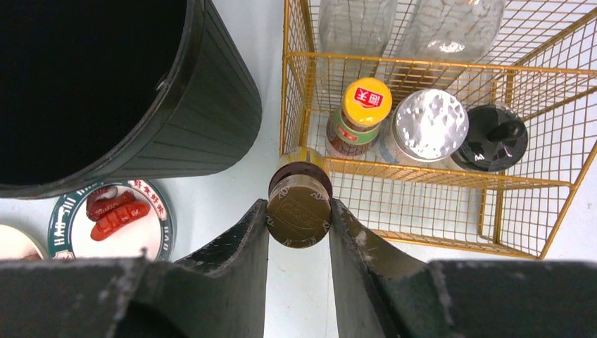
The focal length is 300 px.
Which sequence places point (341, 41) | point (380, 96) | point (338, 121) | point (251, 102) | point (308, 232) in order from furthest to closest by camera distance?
point (251, 102) → point (338, 121) → point (341, 41) → point (380, 96) → point (308, 232)

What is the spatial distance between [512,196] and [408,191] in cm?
13.1

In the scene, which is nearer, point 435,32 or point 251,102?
point 435,32

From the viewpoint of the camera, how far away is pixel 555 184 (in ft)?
0.85

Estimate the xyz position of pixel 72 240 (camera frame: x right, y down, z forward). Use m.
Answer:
(-0.351, 0.108, 0.461)

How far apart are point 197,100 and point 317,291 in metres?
0.32

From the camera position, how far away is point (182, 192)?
17.86 inches

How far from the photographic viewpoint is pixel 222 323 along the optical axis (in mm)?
61

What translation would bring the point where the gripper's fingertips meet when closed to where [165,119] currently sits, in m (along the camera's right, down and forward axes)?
(-0.084, -0.049, 0.038)

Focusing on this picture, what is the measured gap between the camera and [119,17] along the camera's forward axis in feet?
1.09

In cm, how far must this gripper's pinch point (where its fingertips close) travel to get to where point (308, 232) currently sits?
2.4

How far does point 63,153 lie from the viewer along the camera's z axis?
0.26m

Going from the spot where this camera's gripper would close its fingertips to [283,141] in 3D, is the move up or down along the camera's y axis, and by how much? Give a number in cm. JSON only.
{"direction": "up", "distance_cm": 4.3}

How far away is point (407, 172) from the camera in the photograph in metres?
0.30

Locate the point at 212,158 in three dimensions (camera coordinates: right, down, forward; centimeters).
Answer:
(-10.0, -1.3, 34.1)

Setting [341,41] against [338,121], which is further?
[338,121]

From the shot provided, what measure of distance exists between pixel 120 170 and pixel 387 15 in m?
0.21

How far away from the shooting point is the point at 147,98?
0.41 metres

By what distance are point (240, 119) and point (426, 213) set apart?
10.86 inches

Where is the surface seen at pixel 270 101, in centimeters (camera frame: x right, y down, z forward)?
(-4.5, -10.2, 44.7)

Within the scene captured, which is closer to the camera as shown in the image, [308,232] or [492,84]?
[308,232]

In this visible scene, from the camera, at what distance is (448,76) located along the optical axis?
0.805 feet

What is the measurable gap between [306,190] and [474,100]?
1.258 feet

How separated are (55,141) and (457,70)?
1.143 ft

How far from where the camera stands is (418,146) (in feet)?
0.78

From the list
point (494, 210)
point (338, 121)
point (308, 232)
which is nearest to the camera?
point (308, 232)

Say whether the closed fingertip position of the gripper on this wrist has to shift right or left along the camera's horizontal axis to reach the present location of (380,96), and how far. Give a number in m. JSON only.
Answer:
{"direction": "right", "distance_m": 0.054}
